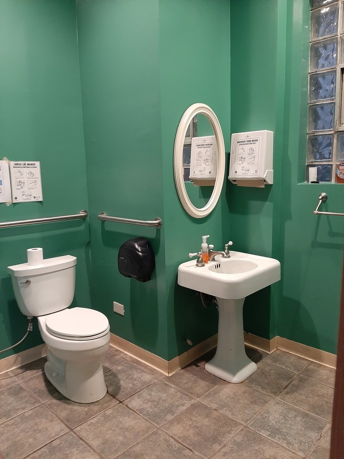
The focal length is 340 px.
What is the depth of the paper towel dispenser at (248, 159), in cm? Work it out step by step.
Edge pixels: (251, 131), (251, 187)
Real size ≈ 40.6 cm
Size in pixels = 187 − 131 = 56 px
Distance = focal length × real size / size in pixels = 340 × 40.6 / 56 = 246.5 cm
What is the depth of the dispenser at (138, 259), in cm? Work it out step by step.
Edge pixels: (139, 236), (139, 281)
Real size ≈ 30.9 cm
Size in pixels = 281 − 236 = 45 px
Distance = focal length × real size / size in pixels = 340 × 30.9 / 45 = 233.5 cm
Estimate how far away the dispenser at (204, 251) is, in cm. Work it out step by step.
Edge pixels: (205, 235), (204, 264)
Real size ≈ 19.9 cm
Size in pixels = √((205 − 204)² + (264 − 235)²) = 29 px
Distance = focal length × real size / size in pixels = 340 × 19.9 / 29 = 233.3 cm
